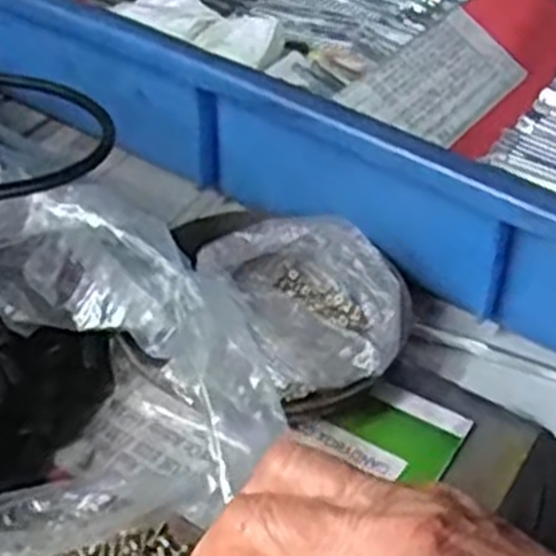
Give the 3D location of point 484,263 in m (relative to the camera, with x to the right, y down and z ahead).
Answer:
(0.082, -0.006, 0.371)

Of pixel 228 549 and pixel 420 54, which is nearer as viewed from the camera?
pixel 228 549

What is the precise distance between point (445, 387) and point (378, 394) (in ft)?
0.10

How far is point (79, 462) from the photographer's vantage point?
0.34m

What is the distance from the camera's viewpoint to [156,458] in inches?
13.39

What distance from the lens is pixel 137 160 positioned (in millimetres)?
482

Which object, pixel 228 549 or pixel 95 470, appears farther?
pixel 95 470

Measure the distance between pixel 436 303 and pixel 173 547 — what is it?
0.17m

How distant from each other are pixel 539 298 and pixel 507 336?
0.085 feet

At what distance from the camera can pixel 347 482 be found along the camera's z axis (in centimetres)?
25.2

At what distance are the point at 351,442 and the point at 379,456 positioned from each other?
12 millimetres

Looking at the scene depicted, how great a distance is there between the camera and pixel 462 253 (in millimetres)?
376

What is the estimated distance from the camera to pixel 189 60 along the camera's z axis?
40.7 cm

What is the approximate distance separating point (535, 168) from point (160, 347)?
0.21 meters

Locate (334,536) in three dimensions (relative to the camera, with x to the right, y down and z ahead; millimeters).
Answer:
(14, 65, 237)

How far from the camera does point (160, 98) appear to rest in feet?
1.46

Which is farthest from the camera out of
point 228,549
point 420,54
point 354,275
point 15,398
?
point 420,54

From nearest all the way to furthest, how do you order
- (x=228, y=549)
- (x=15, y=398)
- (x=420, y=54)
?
(x=228, y=549) → (x=15, y=398) → (x=420, y=54)

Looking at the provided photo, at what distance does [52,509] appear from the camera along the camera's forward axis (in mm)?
302

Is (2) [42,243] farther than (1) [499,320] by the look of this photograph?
No

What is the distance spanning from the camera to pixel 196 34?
1.815 ft

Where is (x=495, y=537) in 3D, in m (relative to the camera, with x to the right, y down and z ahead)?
(0.057, 0.068, 0.243)

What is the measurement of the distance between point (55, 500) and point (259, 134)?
0.18 m
